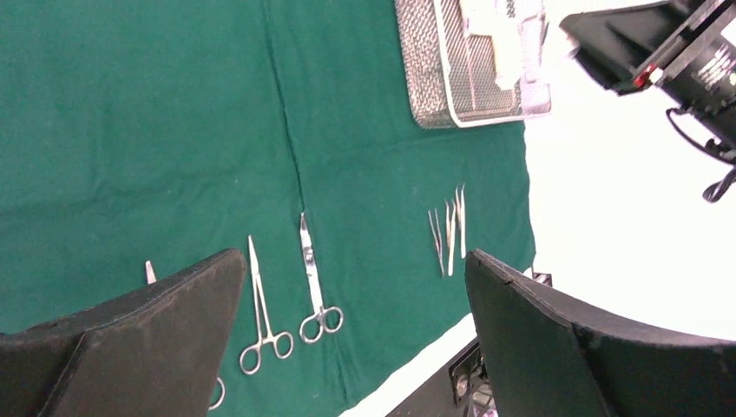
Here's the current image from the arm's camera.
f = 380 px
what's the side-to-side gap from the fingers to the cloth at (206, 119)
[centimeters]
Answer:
13.4 cm to the left
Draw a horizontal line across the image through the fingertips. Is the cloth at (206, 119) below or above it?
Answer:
above
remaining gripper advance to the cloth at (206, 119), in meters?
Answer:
about 0.181 m
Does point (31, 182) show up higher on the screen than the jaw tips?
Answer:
yes
